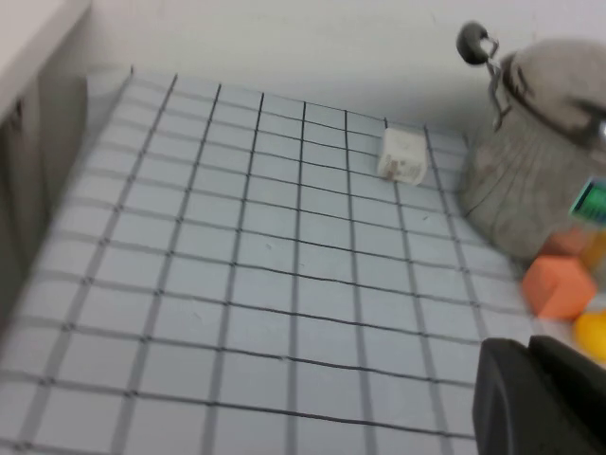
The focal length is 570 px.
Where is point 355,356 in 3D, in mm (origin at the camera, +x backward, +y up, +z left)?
(-393, -83, -39)

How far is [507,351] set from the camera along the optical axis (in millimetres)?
102

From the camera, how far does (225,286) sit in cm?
41.9

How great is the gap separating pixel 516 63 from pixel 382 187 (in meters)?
0.164

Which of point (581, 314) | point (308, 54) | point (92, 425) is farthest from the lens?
point (308, 54)

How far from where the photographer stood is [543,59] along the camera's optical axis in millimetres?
509

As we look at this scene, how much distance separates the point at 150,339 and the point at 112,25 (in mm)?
419

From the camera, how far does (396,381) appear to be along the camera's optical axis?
38.4cm

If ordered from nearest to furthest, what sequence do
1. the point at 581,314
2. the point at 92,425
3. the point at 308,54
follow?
the point at 92,425 < the point at 581,314 < the point at 308,54

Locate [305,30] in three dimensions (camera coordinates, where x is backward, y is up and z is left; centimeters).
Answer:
(-64.1, 22.8, -0.7)

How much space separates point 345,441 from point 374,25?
46.5cm

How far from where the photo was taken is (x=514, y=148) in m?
0.482

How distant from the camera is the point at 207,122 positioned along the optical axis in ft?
1.959

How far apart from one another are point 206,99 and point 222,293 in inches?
11.73

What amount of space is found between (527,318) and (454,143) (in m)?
0.281

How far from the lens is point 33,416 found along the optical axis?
0.315 meters

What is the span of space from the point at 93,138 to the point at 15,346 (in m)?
0.253

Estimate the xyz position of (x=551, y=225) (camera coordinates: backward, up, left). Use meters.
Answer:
(-0.475, 0.009, -0.208)

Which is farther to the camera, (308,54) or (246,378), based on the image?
(308,54)

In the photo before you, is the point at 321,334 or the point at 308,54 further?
the point at 308,54

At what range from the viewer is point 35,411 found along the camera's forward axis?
0.317 m

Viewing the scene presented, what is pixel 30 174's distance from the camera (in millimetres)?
665

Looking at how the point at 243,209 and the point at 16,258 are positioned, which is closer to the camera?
the point at 243,209
